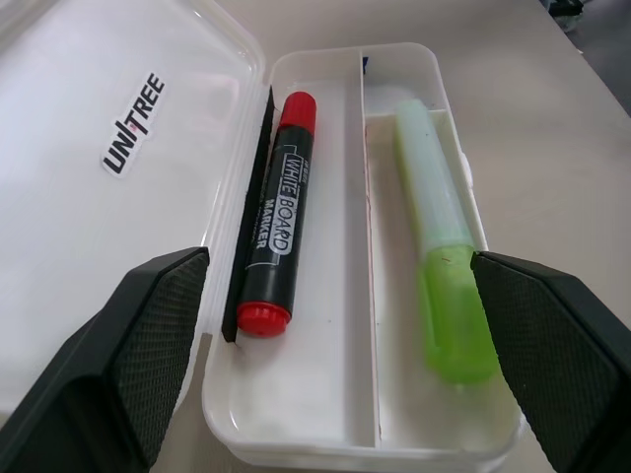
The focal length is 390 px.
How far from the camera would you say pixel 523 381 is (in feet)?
0.256

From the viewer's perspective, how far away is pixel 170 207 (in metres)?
0.135

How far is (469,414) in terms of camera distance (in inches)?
4.41

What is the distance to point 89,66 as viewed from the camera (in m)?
0.135

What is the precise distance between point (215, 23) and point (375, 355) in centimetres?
17.8

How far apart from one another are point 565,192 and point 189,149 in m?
0.153

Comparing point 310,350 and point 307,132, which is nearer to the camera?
point 310,350

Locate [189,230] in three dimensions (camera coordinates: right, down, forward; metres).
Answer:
(-0.043, -0.003, 0.137)

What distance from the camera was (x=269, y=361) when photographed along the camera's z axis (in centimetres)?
12.8

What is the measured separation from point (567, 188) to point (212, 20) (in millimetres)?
185

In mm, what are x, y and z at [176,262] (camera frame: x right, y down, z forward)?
(-30, 6, 86)

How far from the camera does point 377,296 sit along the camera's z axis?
0.140m

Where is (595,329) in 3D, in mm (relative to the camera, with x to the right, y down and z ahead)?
(46, 15, 62)

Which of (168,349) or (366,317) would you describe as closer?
(168,349)

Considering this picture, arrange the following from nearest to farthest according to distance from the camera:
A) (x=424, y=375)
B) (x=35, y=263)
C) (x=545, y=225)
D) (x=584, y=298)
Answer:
(x=584, y=298) → (x=35, y=263) → (x=424, y=375) → (x=545, y=225)

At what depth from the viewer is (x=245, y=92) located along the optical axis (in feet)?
0.632

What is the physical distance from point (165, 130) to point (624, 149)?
195mm

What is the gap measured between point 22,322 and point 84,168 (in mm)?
50

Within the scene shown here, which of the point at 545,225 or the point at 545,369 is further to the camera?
the point at 545,225

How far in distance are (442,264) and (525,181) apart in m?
0.072

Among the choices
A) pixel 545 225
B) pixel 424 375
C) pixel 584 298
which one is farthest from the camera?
pixel 545 225

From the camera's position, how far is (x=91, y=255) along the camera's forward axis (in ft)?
0.359

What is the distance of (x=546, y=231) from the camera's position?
150mm
